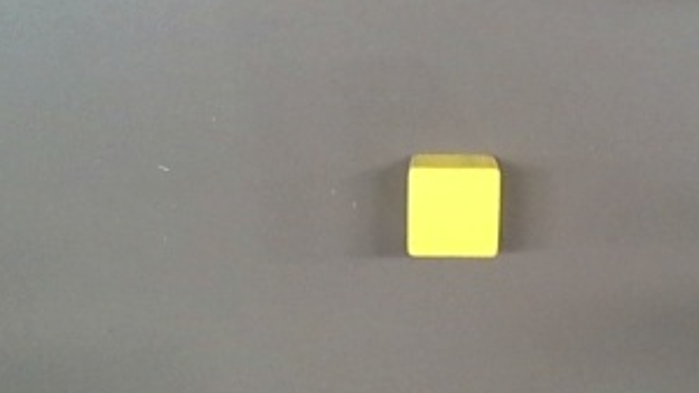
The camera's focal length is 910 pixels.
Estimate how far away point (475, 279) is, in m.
0.545
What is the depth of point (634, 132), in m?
0.530
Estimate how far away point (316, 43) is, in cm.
52.3
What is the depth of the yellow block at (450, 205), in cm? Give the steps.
True size ≈ 4.9 cm
Edge pixels: (407, 205), (499, 205)
Apparent size = 499 − 407 = 92 px
Depth = focal length × true size ÷ apparent size = 910 × 4.9 ÷ 92 = 48.5 cm
